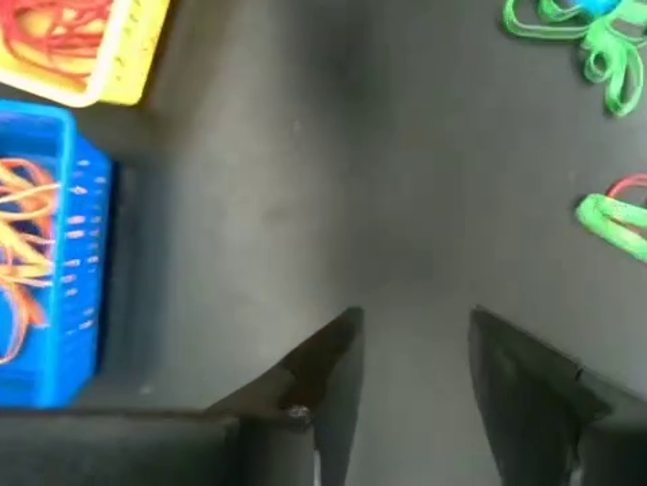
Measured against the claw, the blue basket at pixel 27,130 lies left.
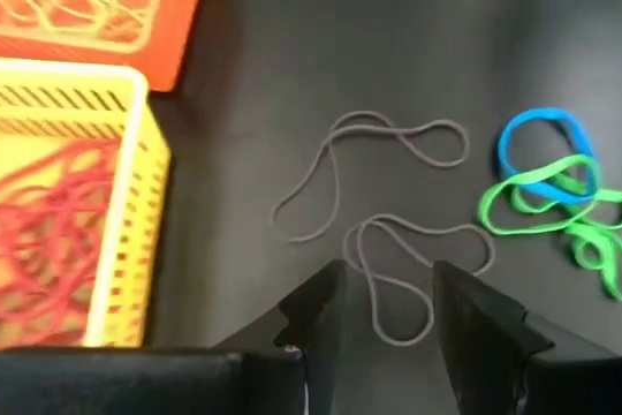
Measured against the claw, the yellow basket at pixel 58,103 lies left.
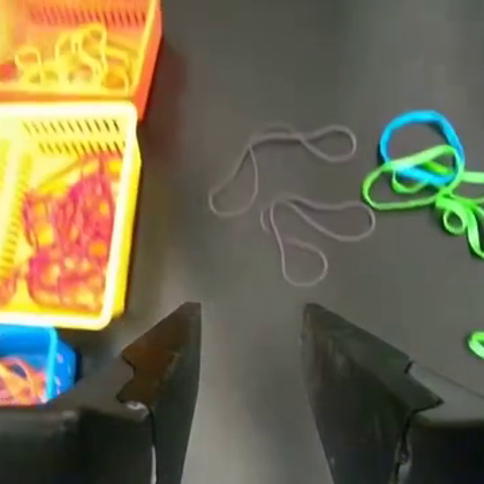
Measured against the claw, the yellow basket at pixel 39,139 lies left.
